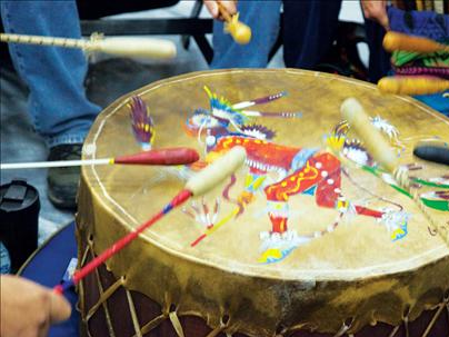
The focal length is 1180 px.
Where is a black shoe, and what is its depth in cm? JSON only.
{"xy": [63, 176], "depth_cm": 277.9}
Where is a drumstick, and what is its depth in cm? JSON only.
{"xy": [183, 196], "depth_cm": 180.2}
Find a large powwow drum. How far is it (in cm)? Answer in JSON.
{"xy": [280, 220], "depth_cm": 197.1}
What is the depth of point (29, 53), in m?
2.787
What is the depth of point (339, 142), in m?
2.195
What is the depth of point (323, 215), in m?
1.990
